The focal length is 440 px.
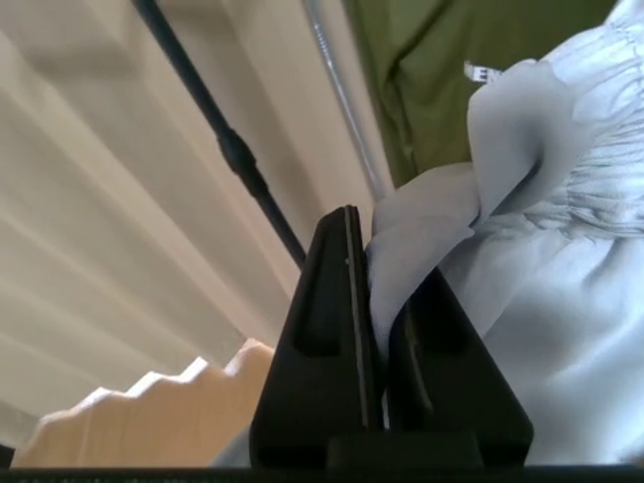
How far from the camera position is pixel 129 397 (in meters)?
1.404

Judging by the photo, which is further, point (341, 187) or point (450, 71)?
point (341, 187)

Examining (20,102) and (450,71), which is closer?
(450,71)

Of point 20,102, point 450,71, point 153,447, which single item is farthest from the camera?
point 153,447

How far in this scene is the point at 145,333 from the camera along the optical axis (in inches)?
45.20

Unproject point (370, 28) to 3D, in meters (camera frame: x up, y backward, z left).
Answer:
(0.285, -0.585, -0.066)

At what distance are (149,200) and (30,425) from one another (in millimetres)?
1124

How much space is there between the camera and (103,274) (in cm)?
93.4

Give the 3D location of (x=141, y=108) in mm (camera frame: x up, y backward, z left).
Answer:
(215, -711, 291)

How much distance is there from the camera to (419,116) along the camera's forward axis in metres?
0.651

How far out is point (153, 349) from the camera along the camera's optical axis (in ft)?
4.027

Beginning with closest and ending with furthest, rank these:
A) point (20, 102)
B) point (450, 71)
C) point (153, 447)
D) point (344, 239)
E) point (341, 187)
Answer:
point (344, 239) < point (450, 71) < point (20, 102) < point (341, 187) < point (153, 447)

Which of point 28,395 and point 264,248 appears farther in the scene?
point 28,395

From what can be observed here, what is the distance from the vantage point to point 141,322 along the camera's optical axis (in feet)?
3.614

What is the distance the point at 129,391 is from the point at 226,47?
1.173 metres

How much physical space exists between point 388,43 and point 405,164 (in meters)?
0.256

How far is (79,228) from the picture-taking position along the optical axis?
2.801 feet

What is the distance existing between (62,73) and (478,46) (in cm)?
55.1

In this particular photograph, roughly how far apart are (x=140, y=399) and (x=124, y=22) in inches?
45.45

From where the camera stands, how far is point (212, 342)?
125.7cm

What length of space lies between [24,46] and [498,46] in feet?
1.916

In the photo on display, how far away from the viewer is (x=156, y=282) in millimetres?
1034

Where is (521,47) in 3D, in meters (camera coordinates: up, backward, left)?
(0.180, -0.400, -0.184)
